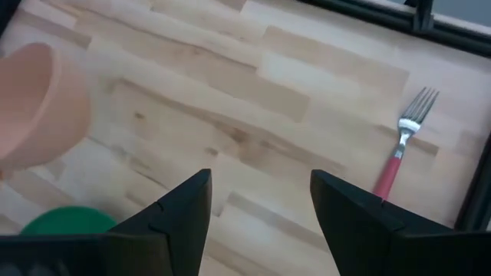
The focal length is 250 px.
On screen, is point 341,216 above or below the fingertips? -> below
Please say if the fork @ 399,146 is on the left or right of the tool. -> right
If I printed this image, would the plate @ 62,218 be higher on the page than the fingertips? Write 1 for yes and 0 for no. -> 0
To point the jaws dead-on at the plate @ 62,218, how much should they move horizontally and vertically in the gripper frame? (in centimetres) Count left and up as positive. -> [29.6, -19.9]
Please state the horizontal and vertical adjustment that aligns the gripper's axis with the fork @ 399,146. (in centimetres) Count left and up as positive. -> [-20.4, -7.5]
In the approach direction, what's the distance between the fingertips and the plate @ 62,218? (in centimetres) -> 22.2
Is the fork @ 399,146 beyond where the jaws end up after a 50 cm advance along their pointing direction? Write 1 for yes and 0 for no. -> 0
